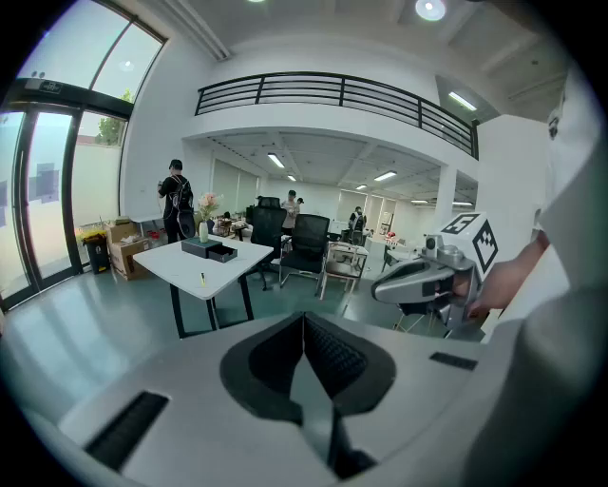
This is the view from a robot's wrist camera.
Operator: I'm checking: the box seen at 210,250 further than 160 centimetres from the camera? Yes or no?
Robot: No.
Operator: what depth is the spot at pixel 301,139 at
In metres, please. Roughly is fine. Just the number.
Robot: 2.91
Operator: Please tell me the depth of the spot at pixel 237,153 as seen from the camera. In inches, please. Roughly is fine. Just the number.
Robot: 164
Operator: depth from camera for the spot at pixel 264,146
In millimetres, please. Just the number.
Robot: 3434
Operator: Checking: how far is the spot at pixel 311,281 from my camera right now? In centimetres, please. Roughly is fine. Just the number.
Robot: 223
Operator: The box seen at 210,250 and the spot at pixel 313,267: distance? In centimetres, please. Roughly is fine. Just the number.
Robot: 114
